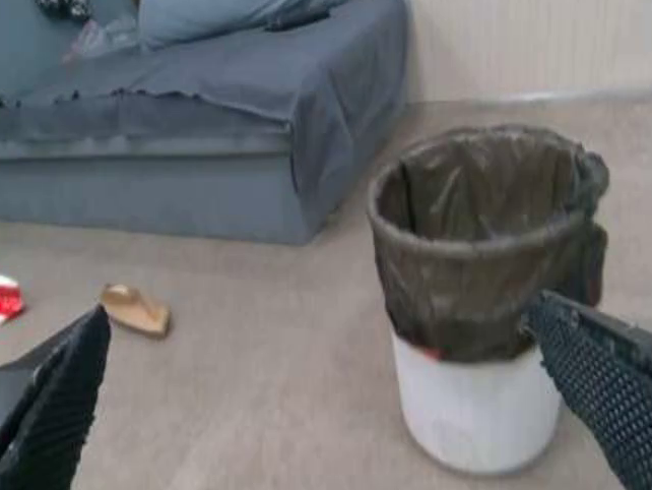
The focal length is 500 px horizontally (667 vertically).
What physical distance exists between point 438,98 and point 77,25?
131.5 cm

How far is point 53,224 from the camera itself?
1.457 metres

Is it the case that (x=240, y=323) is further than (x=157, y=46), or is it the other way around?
(x=157, y=46)

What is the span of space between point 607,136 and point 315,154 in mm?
751

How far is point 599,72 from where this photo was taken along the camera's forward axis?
1488 millimetres

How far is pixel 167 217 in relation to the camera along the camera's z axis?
125.6cm

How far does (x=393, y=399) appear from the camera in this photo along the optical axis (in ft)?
2.454

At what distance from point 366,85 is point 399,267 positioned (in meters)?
0.751

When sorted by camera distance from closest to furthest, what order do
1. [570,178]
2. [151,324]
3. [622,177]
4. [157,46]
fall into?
[570,178], [151,324], [622,177], [157,46]

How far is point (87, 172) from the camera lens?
130.3 centimetres

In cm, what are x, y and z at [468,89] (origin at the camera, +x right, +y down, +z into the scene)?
(43.7, -35.8, 162.7)

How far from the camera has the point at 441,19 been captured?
158.5 centimetres

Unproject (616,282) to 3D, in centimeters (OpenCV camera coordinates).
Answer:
(47.2, 4.7, 85.8)

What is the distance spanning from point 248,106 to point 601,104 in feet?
3.294

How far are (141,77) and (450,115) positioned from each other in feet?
2.980

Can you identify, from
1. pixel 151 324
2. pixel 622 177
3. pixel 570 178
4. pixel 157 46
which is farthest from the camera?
pixel 157 46

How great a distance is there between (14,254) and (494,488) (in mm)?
1332

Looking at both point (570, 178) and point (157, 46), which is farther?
point (157, 46)

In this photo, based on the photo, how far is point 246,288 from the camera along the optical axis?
1.036m

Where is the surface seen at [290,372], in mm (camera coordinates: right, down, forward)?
(-60, 161, 828)

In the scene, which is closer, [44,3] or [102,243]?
[102,243]

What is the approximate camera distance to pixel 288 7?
147.6cm

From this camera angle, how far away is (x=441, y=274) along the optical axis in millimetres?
528
